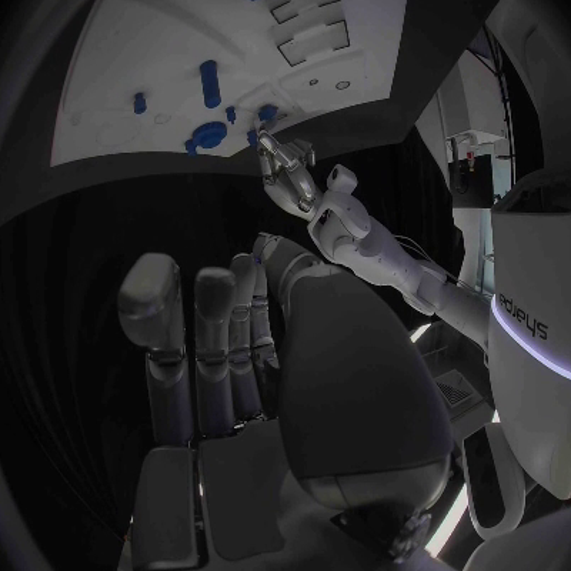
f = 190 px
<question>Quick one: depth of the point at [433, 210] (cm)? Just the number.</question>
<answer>117.5</answer>
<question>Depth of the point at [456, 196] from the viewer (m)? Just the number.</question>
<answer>1.147</answer>
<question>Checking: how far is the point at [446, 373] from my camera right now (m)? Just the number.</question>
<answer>2.217</answer>
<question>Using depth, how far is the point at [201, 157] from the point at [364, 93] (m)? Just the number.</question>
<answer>0.357</answer>
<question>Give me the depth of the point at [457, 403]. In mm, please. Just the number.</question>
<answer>1773</answer>
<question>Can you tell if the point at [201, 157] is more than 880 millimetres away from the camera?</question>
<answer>no</answer>
